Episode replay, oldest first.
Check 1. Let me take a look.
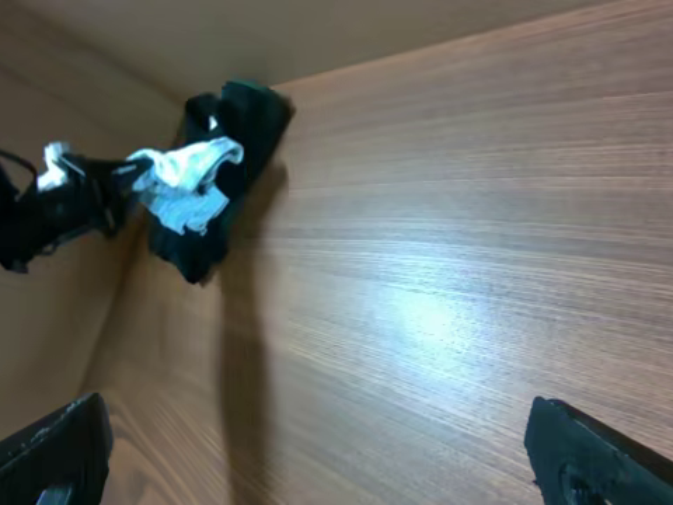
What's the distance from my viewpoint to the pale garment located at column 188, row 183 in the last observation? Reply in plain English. The distance between the lens and the pale garment located at column 188, row 183 in the last observation is 59.7 cm.
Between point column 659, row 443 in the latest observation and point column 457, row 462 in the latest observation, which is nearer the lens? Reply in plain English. Between point column 457, row 462 in the latest observation and point column 659, row 443 in the latest observation, the one more in the foreground is point column 659, row 443 in the latest observation.
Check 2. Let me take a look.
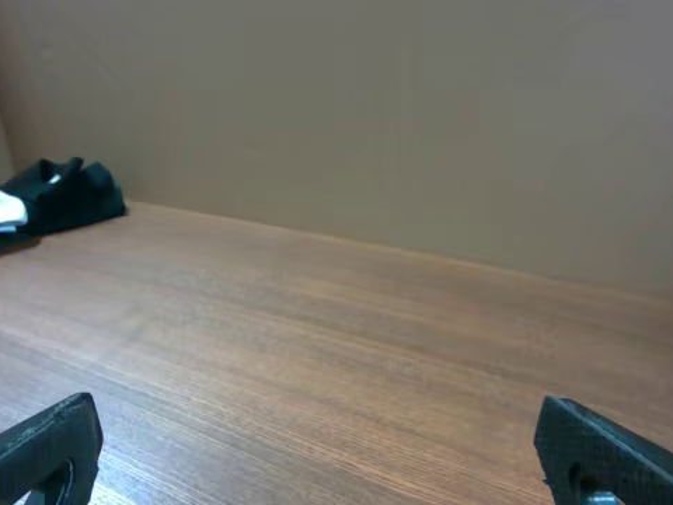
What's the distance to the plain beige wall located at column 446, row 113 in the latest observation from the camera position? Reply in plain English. The plain beige wall located at column 446, row 113 in the latest observation sits 56.0 cm from the camera.
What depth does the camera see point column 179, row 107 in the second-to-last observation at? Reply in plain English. Measured from the camera, point column 179, row 107 in the second-to-last observation is 91.5 cm away.
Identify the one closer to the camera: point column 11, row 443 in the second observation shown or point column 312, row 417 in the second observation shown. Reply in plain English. Between point column 11, row 443 in the second observation shown and point column 312, row 417 in the second observation shown, the lens is nearest to point column 11, row 443 in the second observation shown.
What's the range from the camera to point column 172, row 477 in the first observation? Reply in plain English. From the look of it, point column 172, row 477 in the first observation is 57.4 cm from the camera.
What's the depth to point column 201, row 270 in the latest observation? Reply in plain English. The range from the camera to point column 201, row 270 in the latest observation is 57.7 cm.
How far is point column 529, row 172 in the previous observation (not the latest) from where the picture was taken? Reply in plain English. The range from the camera to point column 529, row 172 in the previous observation (not the latest) is 38.8 cm.
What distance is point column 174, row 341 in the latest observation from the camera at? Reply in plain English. The distance from the camera to point column 174, row 341 in the latest observation comes out to 43.9 cm.
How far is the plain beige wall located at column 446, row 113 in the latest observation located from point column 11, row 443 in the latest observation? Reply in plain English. The Euclidean distance from the plain beige wall located at column 446, row 113 in the latest observation to point column 11, row 443 in the latest observation measures 56.2 cm.
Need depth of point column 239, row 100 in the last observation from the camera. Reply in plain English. The picture puts point column 239, row 100 in the last observation at a depth of 66.9 cm.
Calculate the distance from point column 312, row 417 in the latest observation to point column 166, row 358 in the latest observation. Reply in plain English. From point column 312, row 417 in the latest observation to point column 166, row 358 in the latest observation it is 15.3 cm.
